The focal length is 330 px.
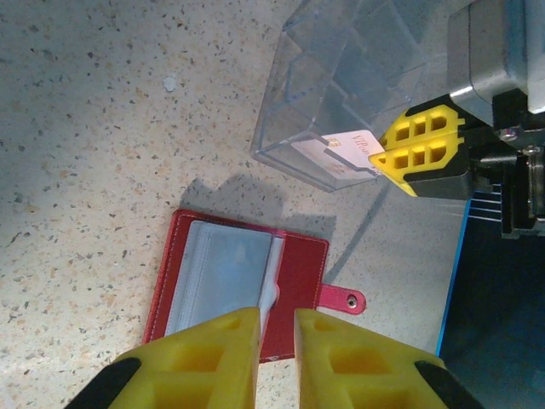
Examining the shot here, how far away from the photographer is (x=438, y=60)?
450mm

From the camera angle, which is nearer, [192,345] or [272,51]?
[192,345]

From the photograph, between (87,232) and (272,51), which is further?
(272,51)

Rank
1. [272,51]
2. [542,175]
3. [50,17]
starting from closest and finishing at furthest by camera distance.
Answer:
[50,17]
[542,175]
[272,51]

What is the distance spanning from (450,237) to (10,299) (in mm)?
638

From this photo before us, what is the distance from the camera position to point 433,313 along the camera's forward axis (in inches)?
23.12

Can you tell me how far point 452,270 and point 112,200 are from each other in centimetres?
66.5

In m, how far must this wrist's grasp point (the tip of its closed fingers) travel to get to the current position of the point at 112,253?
0.11

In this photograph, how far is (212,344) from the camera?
0.227 feet

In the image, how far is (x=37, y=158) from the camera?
14.1 cm

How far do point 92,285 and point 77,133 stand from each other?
7.4cm

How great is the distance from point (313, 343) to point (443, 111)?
0.572 feet

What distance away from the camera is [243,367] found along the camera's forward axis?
61mm

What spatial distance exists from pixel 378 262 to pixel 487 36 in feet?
1.02

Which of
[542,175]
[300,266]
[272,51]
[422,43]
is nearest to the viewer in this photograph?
[542,175]

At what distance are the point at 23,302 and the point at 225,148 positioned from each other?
131 millimetres

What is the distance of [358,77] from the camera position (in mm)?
311

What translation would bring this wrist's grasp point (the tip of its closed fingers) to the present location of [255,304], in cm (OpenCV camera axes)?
(-1.4, 3.8, 14.5)

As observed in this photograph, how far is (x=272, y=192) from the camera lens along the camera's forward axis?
25.0cm

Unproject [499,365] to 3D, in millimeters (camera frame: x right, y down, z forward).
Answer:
(422, 299, 609)

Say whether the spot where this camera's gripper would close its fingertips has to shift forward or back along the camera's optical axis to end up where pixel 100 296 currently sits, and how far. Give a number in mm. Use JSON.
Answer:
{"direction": "forward", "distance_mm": 75}

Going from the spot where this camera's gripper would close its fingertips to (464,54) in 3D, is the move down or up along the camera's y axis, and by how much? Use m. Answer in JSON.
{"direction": "up", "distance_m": 0.092}

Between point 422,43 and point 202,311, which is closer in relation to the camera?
point 202,311

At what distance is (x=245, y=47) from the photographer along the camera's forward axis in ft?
0.70

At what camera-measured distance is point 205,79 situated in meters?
0.20

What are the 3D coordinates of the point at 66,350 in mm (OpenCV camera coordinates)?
(-100, 72, 160)

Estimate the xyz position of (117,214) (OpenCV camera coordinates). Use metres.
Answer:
(-0.079, 0.005, 0.169)
